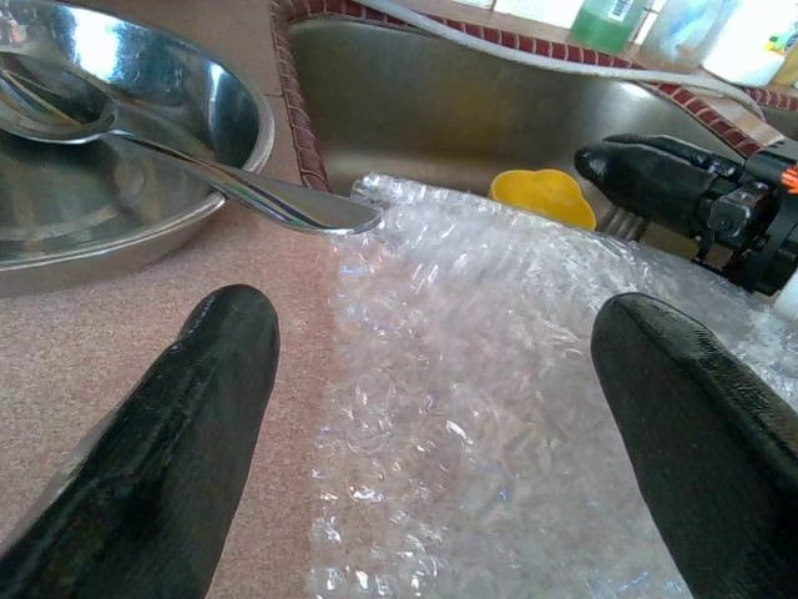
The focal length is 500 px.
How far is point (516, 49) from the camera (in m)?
0.47
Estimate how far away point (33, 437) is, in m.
0.12
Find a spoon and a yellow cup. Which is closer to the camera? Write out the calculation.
Spoon: at (51, 105), depth ≈ 18.1 cm
Yellow cup: at (546, 192), depth ≈ 49.3 cm
Compare the depths: 18.1 < 49.3
Answer: spoon
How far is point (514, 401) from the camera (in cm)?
12.9
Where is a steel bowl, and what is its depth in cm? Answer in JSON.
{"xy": [97, 209], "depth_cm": 17.6}
